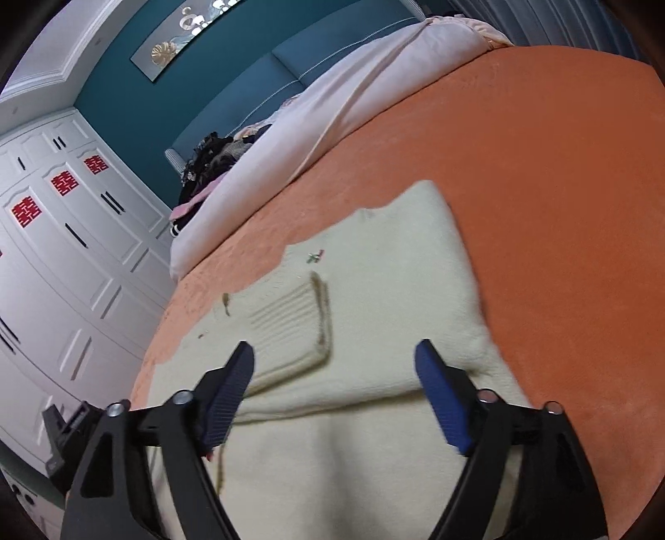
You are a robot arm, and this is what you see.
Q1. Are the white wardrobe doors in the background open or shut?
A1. Shut

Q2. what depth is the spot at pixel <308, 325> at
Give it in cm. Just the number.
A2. 20

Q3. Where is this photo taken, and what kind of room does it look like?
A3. In a bedroom, on a bed

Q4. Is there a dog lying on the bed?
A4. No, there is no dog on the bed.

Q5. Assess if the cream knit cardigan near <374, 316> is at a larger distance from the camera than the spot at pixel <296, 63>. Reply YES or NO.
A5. NO.

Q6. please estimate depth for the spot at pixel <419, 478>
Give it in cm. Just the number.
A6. 9

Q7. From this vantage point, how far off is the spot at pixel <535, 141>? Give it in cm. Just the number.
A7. 19

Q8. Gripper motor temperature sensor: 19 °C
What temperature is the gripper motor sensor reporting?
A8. The gripper motor sensor is reporting 19 °C.

